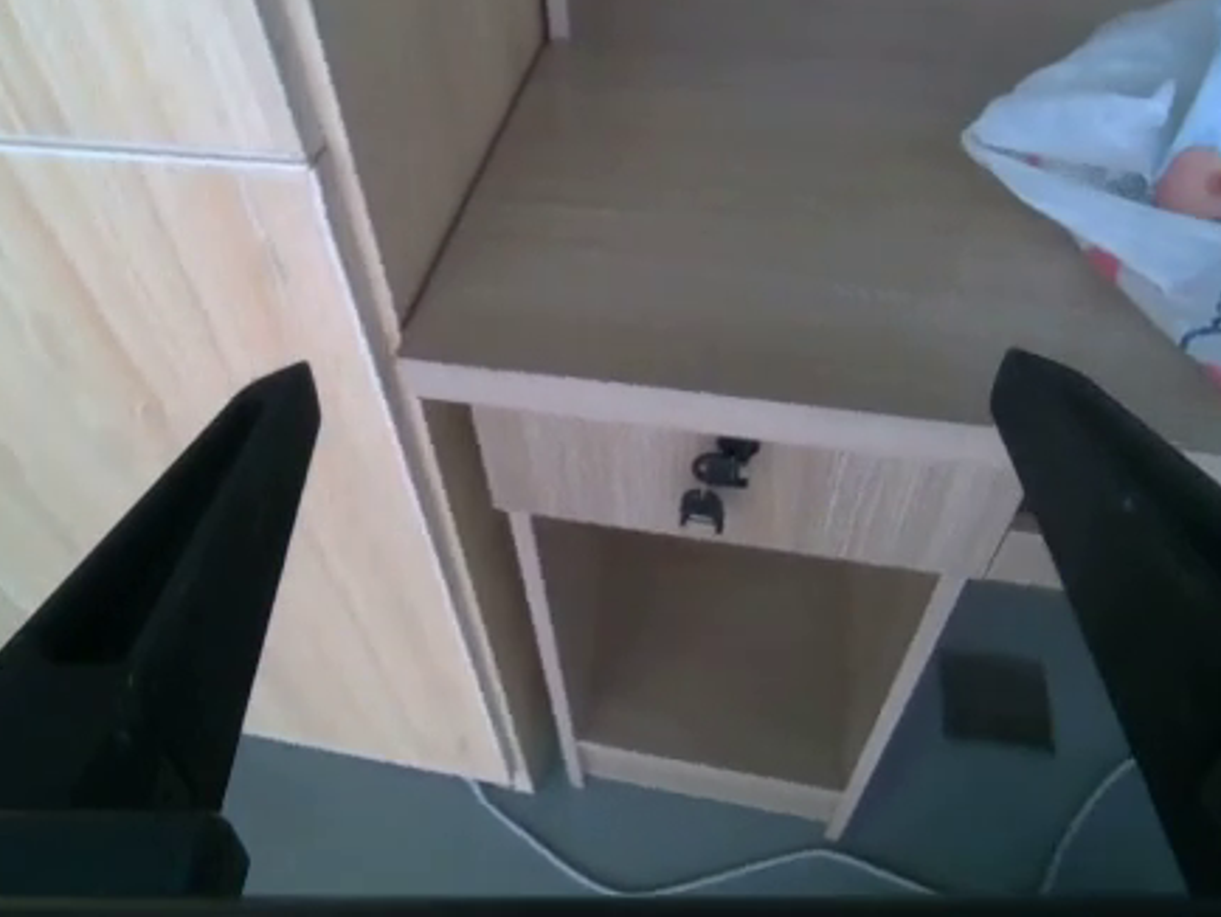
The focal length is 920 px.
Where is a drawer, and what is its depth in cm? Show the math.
Position in the image: (907, 513)
Edge pixels: (487, 464), (1007, 524)
Span in the image = sqrt((1007 - 487)^2 + (524 - 464)^2) = 523 px
True span: about 27.6 cm
Distance = focal length * true span / span in the image = 920 * 27.6 / 523 = 48.6 cm
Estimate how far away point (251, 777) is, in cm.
98.3
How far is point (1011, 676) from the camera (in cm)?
98.6
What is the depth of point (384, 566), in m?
0.611
